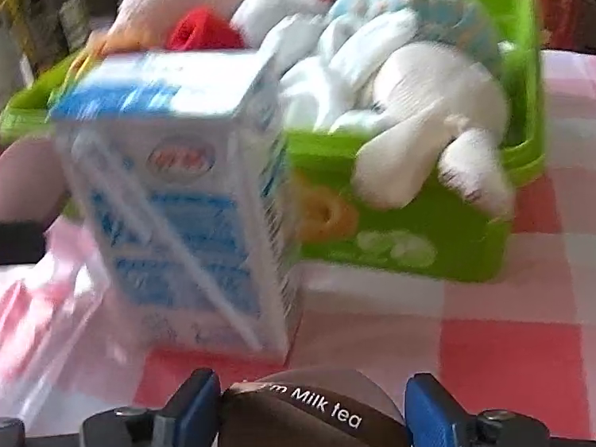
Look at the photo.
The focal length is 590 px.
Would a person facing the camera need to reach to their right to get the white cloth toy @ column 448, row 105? no
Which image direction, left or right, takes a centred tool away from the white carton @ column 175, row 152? right
